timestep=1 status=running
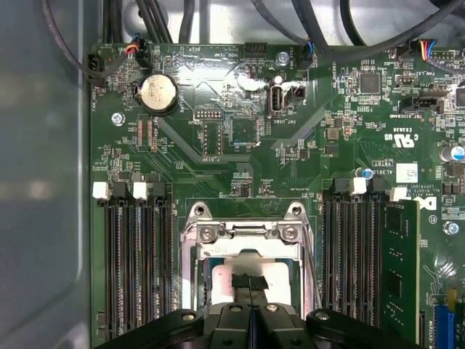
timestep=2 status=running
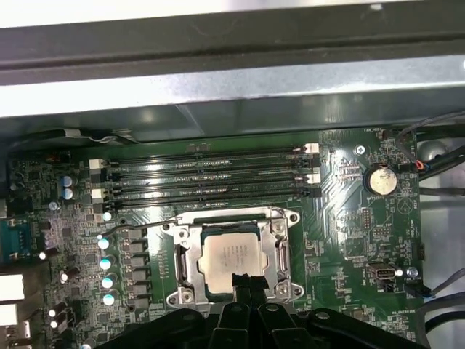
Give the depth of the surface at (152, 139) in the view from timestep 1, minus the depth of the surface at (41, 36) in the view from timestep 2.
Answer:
10.5 centimetres
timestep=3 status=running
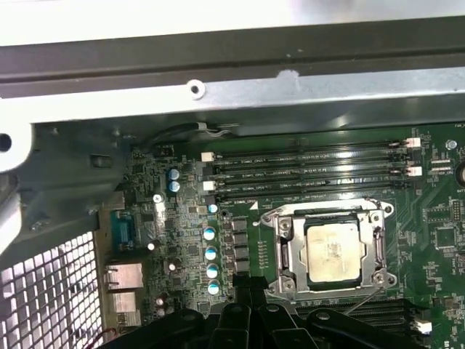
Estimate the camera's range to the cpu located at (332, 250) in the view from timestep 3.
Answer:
about 21.7 centimetres
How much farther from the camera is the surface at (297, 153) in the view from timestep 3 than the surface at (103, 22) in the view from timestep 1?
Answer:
4.3 centimetres
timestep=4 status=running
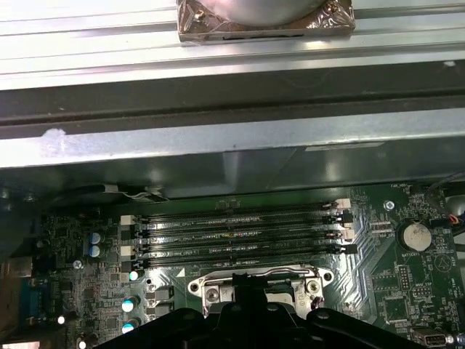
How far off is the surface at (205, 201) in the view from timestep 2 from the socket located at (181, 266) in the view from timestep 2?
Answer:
about 5.1 centimetres
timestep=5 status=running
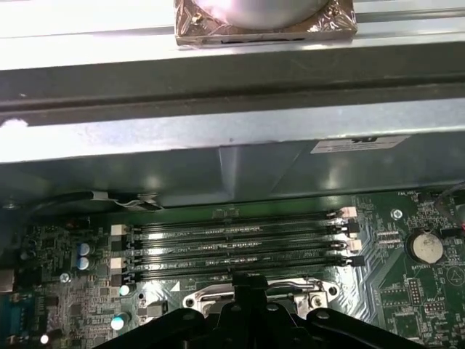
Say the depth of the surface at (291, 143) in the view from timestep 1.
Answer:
about 16.9 centimetres
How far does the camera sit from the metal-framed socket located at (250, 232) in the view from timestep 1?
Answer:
about 16.3 centimetres
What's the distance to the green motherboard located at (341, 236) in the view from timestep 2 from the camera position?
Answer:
about 21.7 centimetres
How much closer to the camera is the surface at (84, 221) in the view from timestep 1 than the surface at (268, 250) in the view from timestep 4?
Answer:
4.7 centimetres
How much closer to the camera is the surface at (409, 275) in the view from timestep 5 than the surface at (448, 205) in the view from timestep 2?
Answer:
3.8 centimetres
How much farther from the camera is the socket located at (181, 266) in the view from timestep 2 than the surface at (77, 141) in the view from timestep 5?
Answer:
15.8 centimetres
